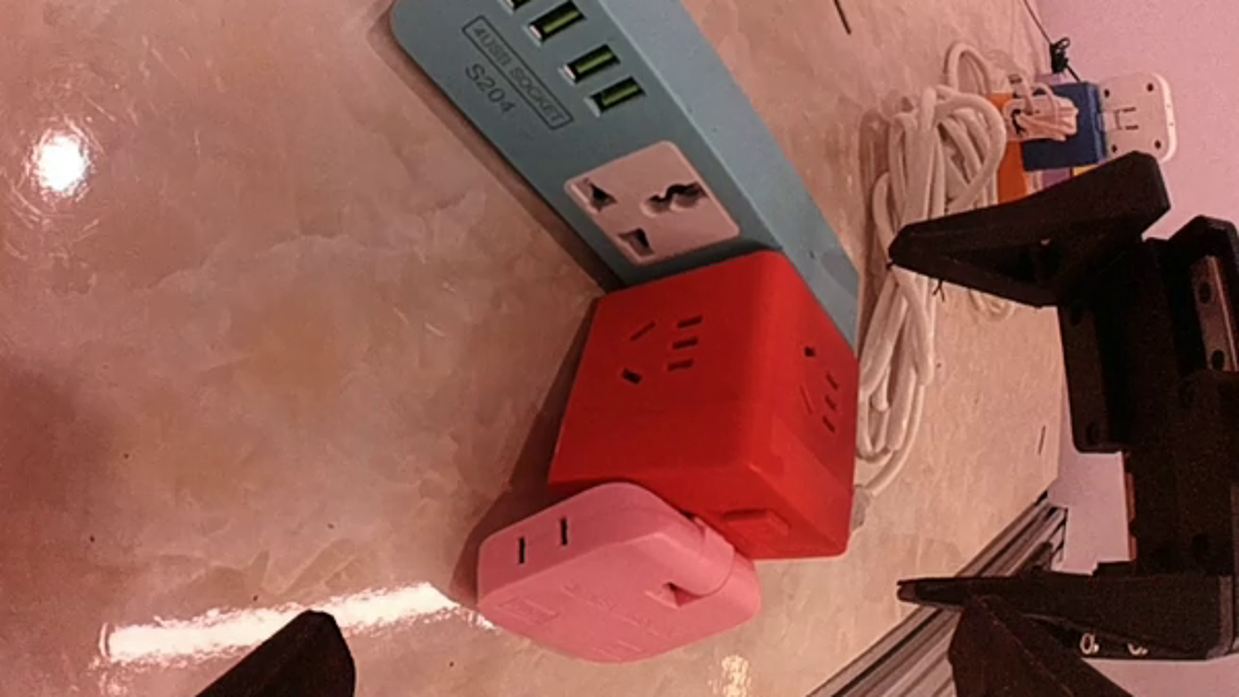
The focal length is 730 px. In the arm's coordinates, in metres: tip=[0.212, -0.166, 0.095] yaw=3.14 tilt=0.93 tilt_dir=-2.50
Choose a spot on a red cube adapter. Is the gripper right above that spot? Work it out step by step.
Red cube adapter: at (712, 399)
Spot straight below the gripper: (362, 529)
Offset right in the picture ~ 0.058 m
Offset up in the picture ~ 0.030 m
Picture right, in the arm's axes = (cos(yaw), sin(yaw)) = (cos(3.14), sin(3.14)) = (-1.000, 0.002)
Picture up, in the arm's axes = (-sin(yaw), cos(yaw)) = (-0.002, -1.000)
Move = offset right * picture right + offset up * picture up = 0.058 * (-1.000, 0.002) + 0.030 * (-0.002, -1.000) = (-0.058, -0.030) m
New position = tip + move = (0.212, -0.166) + (-0.058, -0.030) = (0.154, -0.196) m
Length of the move = sqrt((-0.058)**2 + (-0.030)**2) = 0.065 m
Lined up (within 0.02 m)? 0.065 >= 0.02, so no
